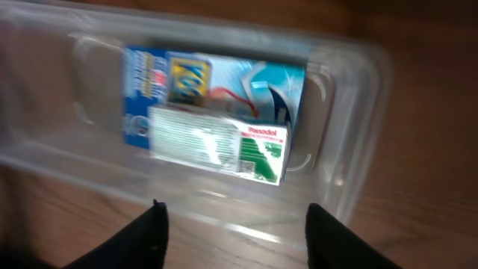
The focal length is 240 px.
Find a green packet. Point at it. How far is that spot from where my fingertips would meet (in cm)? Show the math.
Where the fingertips would meet: pixel (236, 222), depth ≈ 9.5 cm
Green packet: pixel (202, 139), depth ≈ 19.6 cm
Ahead = object depth − fingertip depth = 19.6 − 9.5 = 10.1 cm
Right of the fingertips ≈ -2.8 cm
Down from the fingertips ≈ -3.0 cm
Straight-line distance = √(ahead² + right² + down²) = √(10.1² + (-2.8)² + (-3.0)²) = 10.9 cm
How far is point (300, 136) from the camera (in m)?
0.234
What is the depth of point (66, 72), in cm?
27.1
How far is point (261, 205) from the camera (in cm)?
26.2
